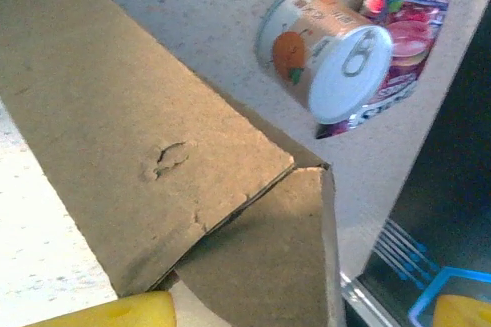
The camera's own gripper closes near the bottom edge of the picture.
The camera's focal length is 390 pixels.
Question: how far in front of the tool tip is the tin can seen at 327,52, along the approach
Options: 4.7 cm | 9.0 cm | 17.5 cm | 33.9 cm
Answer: 17.5 cm

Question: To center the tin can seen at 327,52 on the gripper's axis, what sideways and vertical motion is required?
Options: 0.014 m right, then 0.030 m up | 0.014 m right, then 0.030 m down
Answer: 0.014 m right, then 0.030 m up

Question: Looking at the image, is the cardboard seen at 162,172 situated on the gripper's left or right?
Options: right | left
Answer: left

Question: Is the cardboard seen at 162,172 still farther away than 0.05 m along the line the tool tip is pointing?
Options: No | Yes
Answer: No

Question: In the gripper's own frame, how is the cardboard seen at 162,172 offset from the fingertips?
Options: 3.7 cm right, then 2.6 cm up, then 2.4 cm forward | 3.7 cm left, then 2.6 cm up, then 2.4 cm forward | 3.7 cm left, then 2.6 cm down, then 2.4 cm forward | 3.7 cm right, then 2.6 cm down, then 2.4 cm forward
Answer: 3.7 cm left, then 2.6 cm up, then 2.4 cm forward

